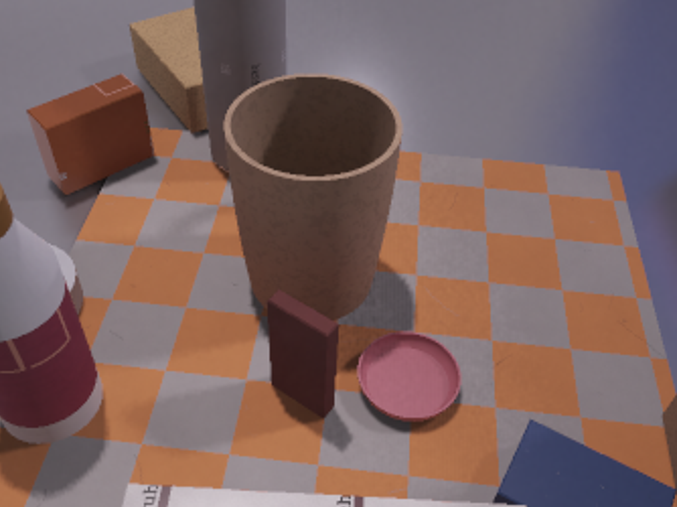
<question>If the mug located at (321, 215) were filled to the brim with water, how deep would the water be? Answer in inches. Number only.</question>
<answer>4.0</answer>
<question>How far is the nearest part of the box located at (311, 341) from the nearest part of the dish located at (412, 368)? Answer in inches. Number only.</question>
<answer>0.6</answer>
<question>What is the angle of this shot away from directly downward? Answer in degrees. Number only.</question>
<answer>44</answer>
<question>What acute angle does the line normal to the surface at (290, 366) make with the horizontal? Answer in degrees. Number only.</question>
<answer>0</answer>
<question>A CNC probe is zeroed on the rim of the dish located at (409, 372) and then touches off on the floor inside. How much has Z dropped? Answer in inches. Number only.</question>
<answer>0.3</answer>
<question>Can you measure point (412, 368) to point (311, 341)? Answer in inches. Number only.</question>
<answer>3.2</answer>
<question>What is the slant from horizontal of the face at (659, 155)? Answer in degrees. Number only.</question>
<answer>0</answer>
